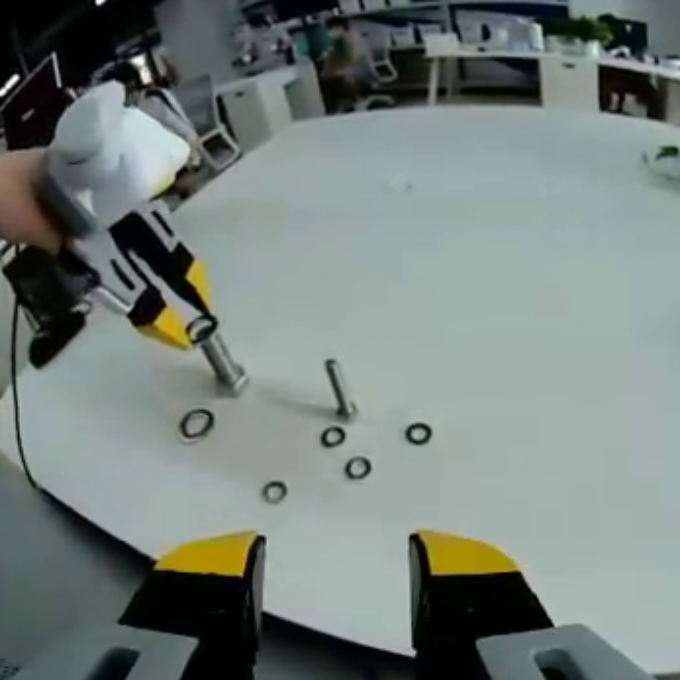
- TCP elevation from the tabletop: 12.8 cm
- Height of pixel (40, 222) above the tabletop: 21.6 cm
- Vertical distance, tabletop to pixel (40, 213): 22.1 cm
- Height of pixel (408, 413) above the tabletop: 0.0 cm
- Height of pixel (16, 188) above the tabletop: 24.4 cm
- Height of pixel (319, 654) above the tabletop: 0.0 cm
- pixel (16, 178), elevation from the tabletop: 24.9 cm
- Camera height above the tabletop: 25.6 cm
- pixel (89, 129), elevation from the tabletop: 25.2 cm
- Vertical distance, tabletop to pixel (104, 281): 16.0 cm
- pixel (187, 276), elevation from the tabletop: 11.5 cm
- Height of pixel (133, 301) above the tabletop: 13.5 cm
